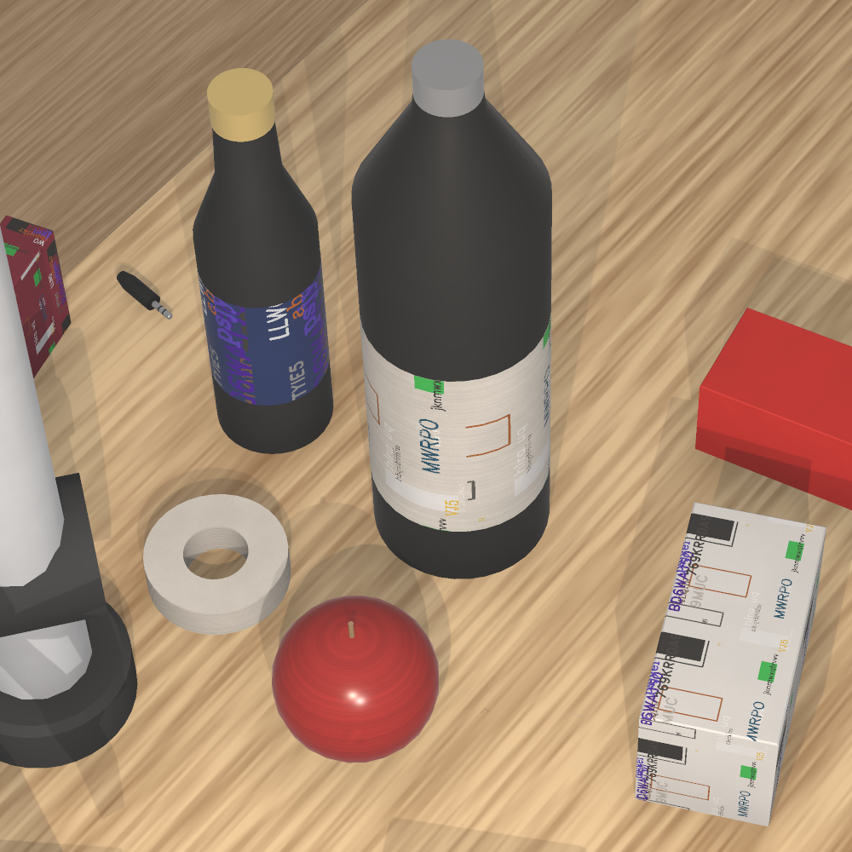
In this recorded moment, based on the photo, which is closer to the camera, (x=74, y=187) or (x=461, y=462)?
(x=461, y=462)

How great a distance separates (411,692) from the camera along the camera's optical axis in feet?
4.351

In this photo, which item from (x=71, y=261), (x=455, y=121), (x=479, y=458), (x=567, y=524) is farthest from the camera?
(x=71, y=261)

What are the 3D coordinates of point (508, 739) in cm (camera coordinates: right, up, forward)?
(3.9, -14.8, 137.4)

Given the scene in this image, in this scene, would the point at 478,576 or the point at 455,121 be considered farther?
the point at 478,576

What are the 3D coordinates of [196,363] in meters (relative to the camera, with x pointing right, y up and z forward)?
(-0.120, 0.033, 1.520)

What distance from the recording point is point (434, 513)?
1.391 m

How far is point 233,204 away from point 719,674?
312 millimetres

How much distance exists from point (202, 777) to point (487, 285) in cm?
28.1

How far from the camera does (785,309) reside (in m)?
1.531

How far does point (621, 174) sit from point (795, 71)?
0.126 meters

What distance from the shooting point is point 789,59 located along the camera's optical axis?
164.4 centimetres

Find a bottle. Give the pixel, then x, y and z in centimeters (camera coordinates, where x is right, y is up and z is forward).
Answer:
[456, 325], at (1.3, 4.4, 127.8)

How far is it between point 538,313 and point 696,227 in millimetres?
286

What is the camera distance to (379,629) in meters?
1.330

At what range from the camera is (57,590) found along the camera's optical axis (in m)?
1.282

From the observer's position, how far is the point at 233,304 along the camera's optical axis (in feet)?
4.570

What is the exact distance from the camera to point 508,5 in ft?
5.502

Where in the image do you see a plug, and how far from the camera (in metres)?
[141, 293], 1.539 metres
